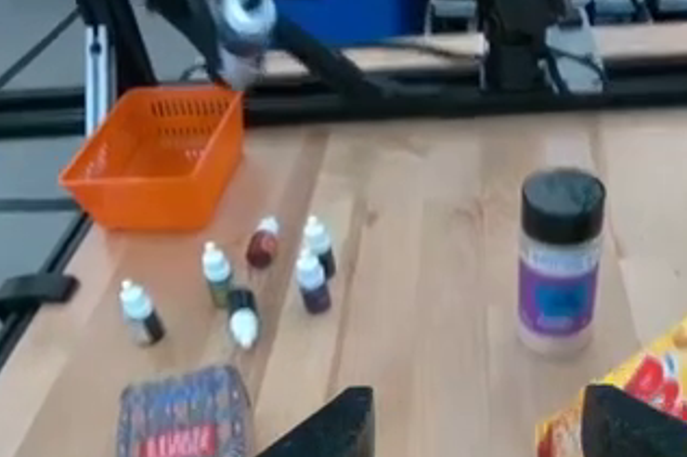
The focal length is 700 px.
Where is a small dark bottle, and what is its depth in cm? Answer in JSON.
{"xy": [310, 280], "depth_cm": 46.6}
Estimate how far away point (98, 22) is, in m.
0.615
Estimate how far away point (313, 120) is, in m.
0.679
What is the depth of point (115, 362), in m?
0.466
